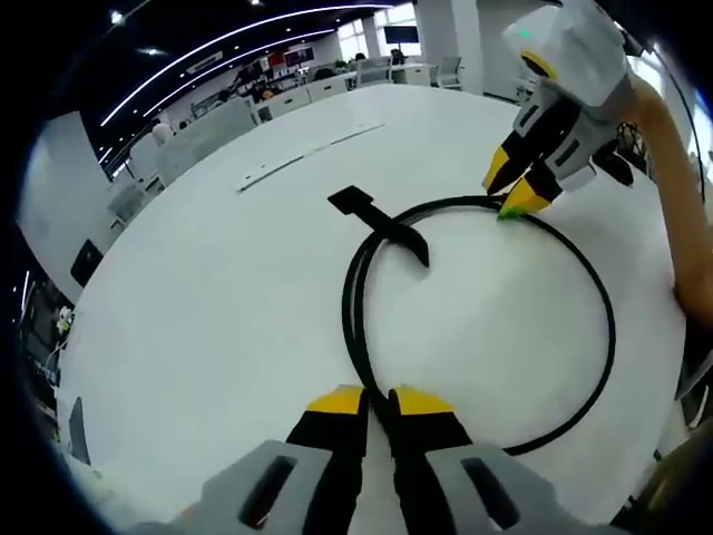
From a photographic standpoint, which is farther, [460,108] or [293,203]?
[460,108]

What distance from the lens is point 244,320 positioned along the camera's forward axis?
0.17 metres

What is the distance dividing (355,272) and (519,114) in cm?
19.7

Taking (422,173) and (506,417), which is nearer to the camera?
(506,417)

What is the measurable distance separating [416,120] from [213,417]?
0.51 metres

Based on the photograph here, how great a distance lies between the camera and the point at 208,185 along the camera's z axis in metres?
0.39

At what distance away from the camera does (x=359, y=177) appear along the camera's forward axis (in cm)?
26.1

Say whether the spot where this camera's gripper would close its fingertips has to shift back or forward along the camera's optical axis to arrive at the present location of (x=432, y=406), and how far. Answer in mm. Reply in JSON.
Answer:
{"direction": "back", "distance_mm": 42}

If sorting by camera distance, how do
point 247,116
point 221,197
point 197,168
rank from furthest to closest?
point 247,116 → point 197,168 → point 221,197

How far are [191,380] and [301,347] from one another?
11.3 cm

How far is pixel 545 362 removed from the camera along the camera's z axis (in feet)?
0.36

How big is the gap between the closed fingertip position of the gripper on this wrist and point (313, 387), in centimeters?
3.9

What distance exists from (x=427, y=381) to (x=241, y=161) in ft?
1.82

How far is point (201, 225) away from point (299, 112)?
2.062 feet

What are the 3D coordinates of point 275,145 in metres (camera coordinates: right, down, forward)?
(-0.216, -0.285, 0.426)

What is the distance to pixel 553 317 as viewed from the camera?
0.12m

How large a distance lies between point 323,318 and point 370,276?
4.5 cm

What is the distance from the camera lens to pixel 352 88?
72.90 inches

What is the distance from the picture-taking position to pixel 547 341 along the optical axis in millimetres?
117

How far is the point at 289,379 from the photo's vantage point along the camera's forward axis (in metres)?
0.13

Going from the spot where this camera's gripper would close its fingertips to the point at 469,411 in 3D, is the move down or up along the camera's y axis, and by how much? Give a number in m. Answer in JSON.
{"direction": "down", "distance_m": 0.024}

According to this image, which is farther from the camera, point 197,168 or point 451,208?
point 197,168

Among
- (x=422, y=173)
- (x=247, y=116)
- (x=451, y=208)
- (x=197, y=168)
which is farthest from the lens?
(x=247, y=116)

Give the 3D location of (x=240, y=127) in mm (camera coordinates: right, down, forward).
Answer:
(-538, -593, 691)

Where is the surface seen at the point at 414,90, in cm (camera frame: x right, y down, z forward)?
(13.7, -62.3, 60.6)

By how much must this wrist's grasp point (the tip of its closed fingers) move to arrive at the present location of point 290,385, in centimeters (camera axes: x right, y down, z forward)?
(-5.1, 1.9, 0.7)

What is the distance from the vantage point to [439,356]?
129 millimetres
